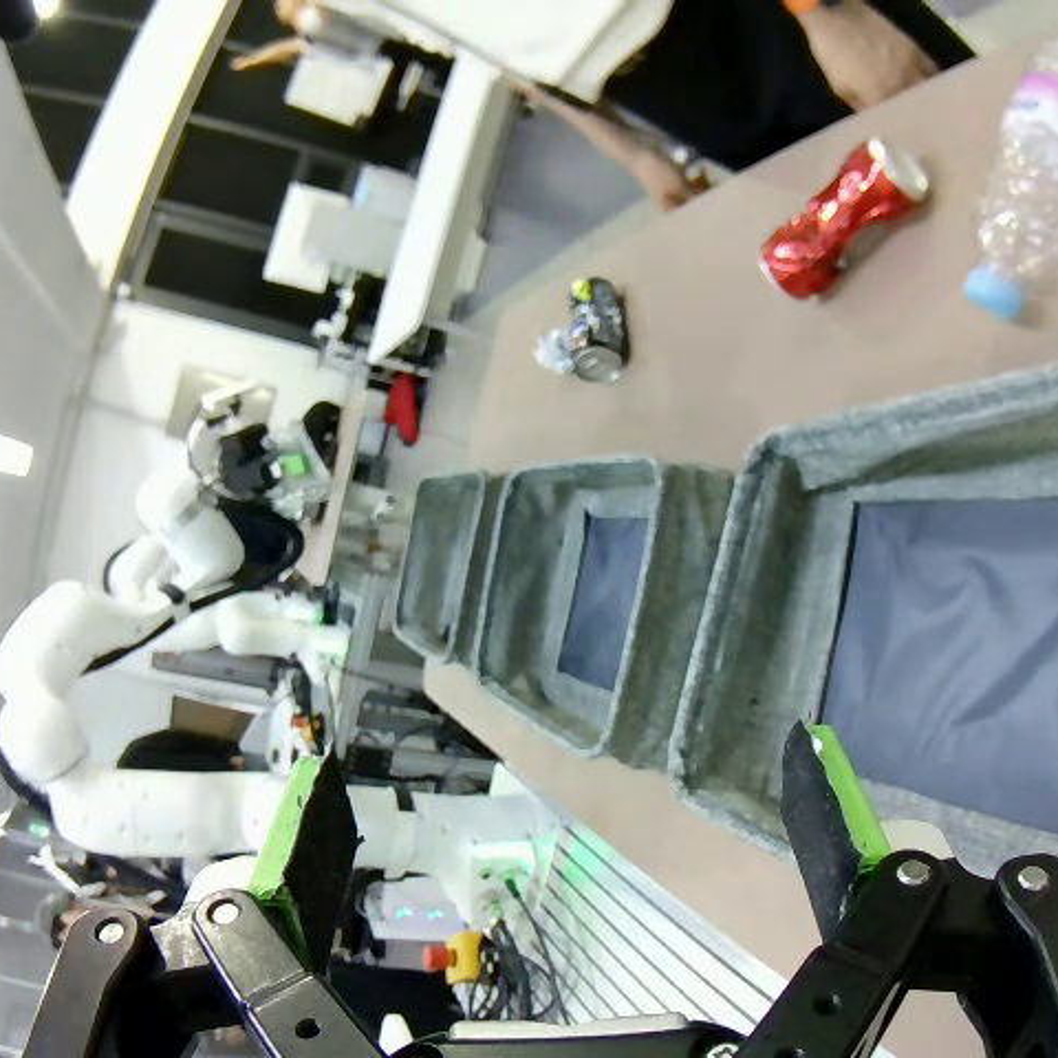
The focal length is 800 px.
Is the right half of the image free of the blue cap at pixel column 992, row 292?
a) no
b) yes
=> a)
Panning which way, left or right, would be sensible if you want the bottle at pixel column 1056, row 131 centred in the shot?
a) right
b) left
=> a)
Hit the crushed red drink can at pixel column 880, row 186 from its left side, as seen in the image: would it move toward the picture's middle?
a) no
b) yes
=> a)
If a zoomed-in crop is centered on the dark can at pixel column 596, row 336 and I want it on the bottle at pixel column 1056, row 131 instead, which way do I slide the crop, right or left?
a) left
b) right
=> b)
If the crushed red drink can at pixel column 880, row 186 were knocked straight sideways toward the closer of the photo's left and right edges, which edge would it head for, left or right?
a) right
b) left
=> a)
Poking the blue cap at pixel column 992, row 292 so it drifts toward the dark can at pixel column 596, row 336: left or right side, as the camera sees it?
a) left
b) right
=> b)
